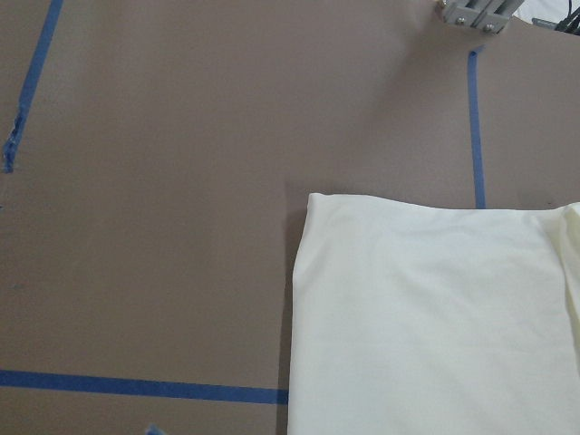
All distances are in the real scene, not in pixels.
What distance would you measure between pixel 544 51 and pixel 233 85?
346 millimetres

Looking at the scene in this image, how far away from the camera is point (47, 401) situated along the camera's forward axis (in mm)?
276

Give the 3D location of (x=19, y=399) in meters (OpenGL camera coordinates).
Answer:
(-0.177, -0.117, -0.274)

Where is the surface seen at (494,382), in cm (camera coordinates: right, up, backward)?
(16.3, -13.0, -33.6)

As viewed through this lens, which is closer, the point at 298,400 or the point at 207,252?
the point at 298,400

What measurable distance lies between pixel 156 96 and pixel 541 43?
1.357 ft

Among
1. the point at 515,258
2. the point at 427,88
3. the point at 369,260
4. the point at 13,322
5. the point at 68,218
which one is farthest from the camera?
the point at 427,88

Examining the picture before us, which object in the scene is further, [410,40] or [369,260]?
[410,40]

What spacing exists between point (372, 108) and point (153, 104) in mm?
196

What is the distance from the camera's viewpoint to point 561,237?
393 millimetres

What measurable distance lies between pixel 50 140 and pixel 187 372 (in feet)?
0.678

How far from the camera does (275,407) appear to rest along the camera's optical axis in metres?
0.302

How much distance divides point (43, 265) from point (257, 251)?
0.155m

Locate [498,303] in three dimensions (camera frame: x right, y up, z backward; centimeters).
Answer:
(17.9, -7.1, -36.1)

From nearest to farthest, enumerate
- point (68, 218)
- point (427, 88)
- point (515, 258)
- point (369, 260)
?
1. point (68, 218)
2. point (369, 260)
3. point (515, 258)
4. point (427, 88)

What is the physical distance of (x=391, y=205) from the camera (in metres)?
0.366

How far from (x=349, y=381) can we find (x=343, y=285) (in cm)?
7.1

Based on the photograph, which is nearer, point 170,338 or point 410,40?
point 170,338

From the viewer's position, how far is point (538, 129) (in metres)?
0.427

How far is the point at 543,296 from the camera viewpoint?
371 millimetres

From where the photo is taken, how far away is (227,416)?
29.4cm

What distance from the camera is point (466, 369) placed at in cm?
33.5

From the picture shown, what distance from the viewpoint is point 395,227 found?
36.2 centimetres
